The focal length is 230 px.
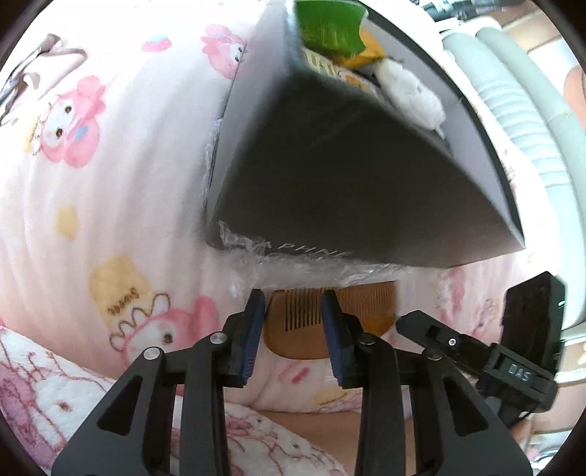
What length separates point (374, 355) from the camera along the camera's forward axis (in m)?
0.068

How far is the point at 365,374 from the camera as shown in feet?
0.204

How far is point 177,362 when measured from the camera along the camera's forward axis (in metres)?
0.064

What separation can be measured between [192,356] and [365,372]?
0.059m

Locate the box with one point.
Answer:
(348, 182)

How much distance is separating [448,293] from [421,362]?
0.288 meters

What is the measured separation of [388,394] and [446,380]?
0.081ft

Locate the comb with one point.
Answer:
[298, 340]

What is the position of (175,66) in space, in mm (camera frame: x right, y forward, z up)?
(-137, 178, 210)

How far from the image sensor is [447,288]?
0.899ft

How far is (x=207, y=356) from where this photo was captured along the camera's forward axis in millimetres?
66

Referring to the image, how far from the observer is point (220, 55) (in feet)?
0.686

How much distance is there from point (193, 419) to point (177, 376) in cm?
2.3

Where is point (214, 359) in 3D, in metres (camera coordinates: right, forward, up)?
(-0.027, 0.067, -0.040)

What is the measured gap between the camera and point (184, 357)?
0.066 m

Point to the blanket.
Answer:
(121, 205)

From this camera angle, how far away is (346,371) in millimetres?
66
